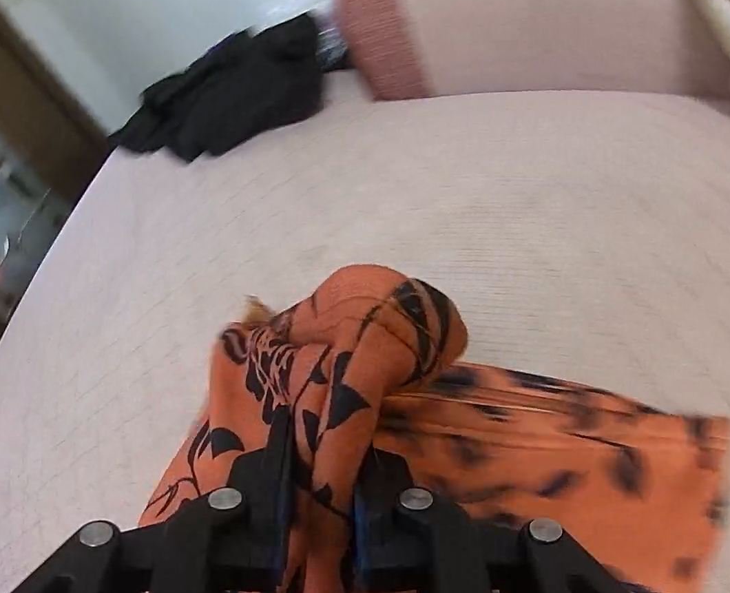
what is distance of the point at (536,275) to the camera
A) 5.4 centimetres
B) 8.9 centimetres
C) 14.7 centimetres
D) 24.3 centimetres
D
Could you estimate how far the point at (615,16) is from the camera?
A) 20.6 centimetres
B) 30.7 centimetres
B
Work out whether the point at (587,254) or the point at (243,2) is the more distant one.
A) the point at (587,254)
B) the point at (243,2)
B
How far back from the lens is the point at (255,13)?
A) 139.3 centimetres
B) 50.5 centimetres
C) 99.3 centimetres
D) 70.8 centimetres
D
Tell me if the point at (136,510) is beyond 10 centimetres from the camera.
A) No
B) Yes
B
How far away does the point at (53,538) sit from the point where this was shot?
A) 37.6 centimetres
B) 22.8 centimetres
B
